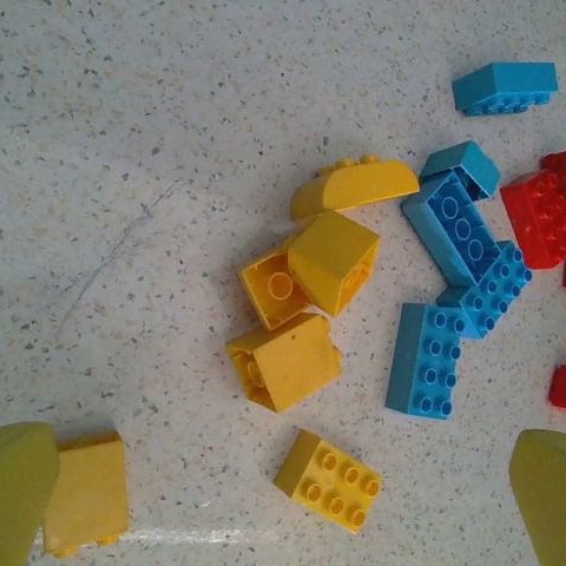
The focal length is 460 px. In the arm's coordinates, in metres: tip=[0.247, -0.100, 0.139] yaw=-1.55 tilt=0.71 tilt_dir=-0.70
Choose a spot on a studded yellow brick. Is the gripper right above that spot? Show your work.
Studded yellow brick: at (89, 509)
Where the gripper would land: (142, 369)
Offset right in the picture ≈ -0.024 m
Offset up in the picture ≈ -0.053 m
Picture right, in the arm's axes = (cos(yaw), sin(yaw)) = (cos(-1.55), sin(-1.55)) = (0.021, -1.000)
Picture up, in the arm's axes = (-sin(yaw), cos(yaw)) = (1.000, 0.021)
Move = offset right · picture right + offset up · picture up = -0.024 · (0.021, -1.000) + (-0.053) · (1.000, 0.021) = (-0.054, 0.023) m
Goal = tip + move = (0.247, -0.100) + (-0.054, 0.023) = (0.193, -0.077) m
Distance to move = √((-0.054)² + 0.023²) = 0.059 m
Lined up (within 0.02 m)? 0.059 ≥ 0.02, so no
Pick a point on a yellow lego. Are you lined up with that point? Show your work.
Yellow lego: at (318, 476)
Where the gripper would land: (142, 369)
Offset right in the picture ≈ 0.082 m
Offset up in the picture ≈ -0.056 m
Picture right, in the arm's axes = (cos(yaw), sin(yaw)) = (cos(-1.55), sin(-1.55)) = (0.021, -1.000)
Picture up, in the arm's axes = (-sin(yaw), cos(yaw)) = (1.000, 0.021)
Move = offset right · picture right + offset up · picture up = 0.082 · (0.021, -1.000) + (-0.056) · (1.000, 0.021) = (-0.054, -0.083) m
Goal = tip + move = (0.247, -0.100) + (-0.054, -0.083) = (0.193, -0.183) m
Distance to move = √((-0.054)² + (-0.083)²) = 0.099 m
Lined up (within 0.02 m)? 0.099 ≥ 0.02, so no
